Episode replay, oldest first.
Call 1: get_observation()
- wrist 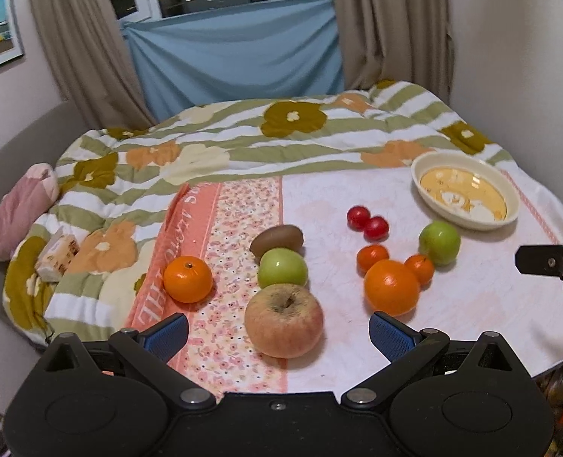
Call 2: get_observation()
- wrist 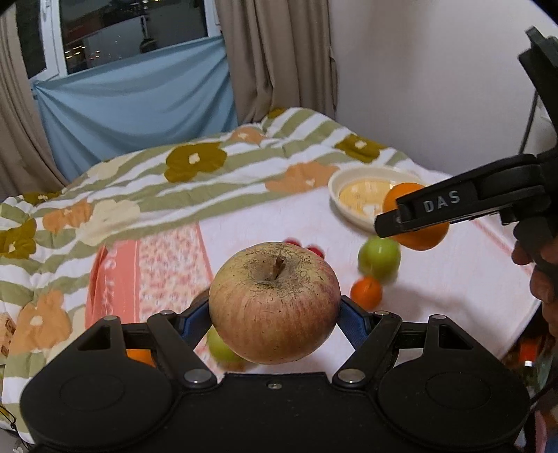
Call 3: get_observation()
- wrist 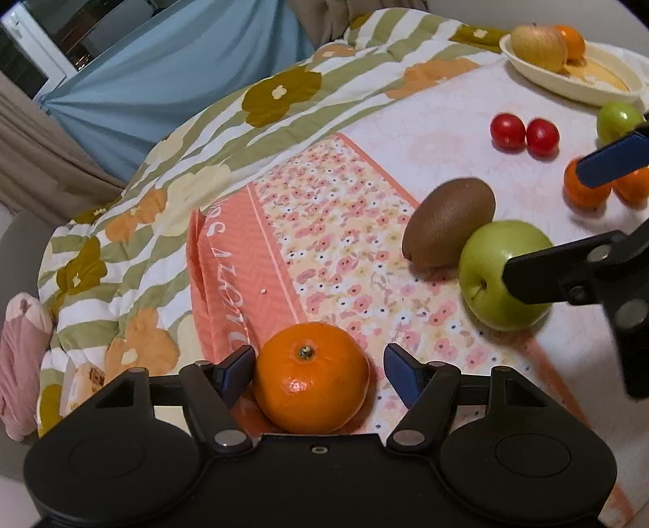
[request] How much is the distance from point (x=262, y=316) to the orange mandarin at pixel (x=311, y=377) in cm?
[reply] Around 9.3 cm.
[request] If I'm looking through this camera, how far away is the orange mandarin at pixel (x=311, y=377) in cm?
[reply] Around 12.3 cm.
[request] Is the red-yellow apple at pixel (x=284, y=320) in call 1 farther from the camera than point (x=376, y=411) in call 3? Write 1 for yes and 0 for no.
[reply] 1
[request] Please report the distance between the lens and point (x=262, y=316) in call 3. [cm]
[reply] Around 20.6 cm.
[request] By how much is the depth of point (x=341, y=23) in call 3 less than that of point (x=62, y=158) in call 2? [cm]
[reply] 19.4 cm.
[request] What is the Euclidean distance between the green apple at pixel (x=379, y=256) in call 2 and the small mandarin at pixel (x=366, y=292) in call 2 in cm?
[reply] Around 4.6 cm.
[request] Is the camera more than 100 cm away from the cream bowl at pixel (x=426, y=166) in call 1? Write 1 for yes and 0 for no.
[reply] 0
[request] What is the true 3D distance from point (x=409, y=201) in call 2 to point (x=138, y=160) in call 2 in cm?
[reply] Around 115.5 cm.
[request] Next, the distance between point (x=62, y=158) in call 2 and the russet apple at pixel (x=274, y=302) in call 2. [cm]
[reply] Around 165.7 cm.
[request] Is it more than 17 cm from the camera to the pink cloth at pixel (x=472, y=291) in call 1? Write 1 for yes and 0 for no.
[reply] 1
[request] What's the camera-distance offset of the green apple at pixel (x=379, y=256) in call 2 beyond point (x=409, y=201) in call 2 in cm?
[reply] Around 15.8 cm.
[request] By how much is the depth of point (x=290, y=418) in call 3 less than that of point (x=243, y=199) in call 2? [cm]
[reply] 64.6 cm.
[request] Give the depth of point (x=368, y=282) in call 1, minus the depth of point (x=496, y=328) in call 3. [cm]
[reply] 13.8 cm.
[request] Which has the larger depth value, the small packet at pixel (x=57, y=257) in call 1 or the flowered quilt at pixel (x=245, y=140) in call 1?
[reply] The flowered quilt.
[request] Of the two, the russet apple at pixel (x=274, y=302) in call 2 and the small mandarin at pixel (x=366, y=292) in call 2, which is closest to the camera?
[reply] The russet apple.
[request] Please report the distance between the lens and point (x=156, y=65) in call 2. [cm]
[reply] Around 106.9 cm.
